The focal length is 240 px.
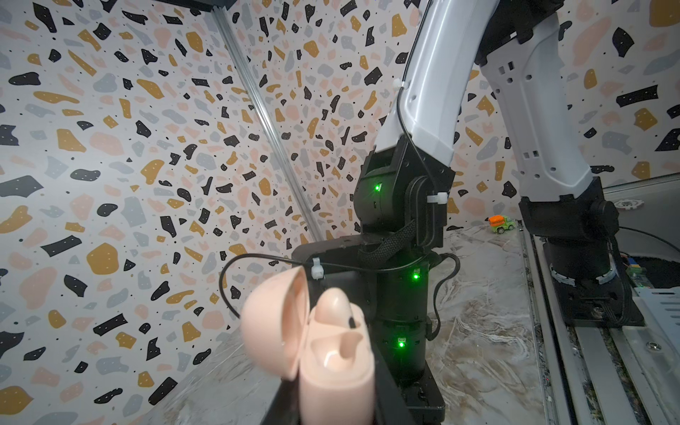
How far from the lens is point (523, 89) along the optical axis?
27.5 centimetres

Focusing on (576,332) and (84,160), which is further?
(84,160)

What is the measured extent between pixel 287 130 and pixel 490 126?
0.690 meters

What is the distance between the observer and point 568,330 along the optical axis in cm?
31.4

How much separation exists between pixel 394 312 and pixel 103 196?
2.303 feet

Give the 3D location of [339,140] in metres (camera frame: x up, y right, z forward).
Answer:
(0.284, 0.017, 0.861)

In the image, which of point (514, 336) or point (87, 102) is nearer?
point (514, 336)

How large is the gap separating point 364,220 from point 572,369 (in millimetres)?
295

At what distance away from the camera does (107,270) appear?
1.786ft

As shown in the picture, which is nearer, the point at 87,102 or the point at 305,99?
the point at 87,102

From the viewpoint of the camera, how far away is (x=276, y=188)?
95.7cm

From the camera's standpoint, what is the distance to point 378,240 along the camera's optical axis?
19.4cm

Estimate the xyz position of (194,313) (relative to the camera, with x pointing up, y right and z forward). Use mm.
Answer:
(-230, -391, 665)

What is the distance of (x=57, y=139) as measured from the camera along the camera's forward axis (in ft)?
1.690

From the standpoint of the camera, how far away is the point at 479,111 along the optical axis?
0.622m

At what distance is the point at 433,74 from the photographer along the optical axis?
205 mm

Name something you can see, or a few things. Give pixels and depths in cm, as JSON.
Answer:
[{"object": "charging case", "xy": [333, 386], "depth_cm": 5.9}]

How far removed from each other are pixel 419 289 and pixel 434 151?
0.110m
